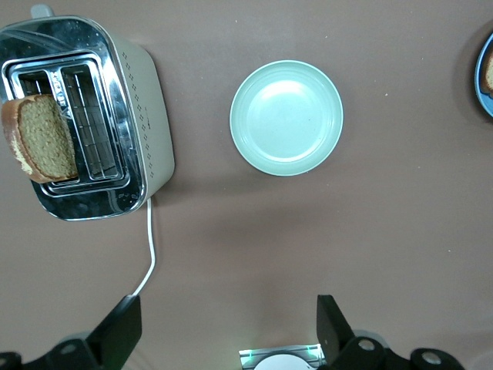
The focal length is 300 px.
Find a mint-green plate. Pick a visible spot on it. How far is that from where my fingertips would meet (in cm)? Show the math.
Where the fingertips would meet: pixel (230, 301), depth ≈ 16.4 cm
Mint-green plate: pixel (286, 107), depth ≈ 53.4 cm
Ahead = object depth - fingertip depth = 53.4 - 16.4 = 37.0 cm
Right of the fingertips ≈ 7.8 cm
Down from the fingertips ≈ -20.7 cm
Straight-line distance = √(ahead² + right² + down²) = √(37.0² + 7.8² + (-20.7)²) = 43.1 cm
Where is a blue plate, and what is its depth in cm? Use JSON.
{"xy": [481, 95], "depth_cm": 52.3}
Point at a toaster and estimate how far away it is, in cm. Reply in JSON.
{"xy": [100, 76], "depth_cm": 35.4}
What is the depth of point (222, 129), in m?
0.55
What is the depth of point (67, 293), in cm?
64.0
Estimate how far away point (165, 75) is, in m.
0.53
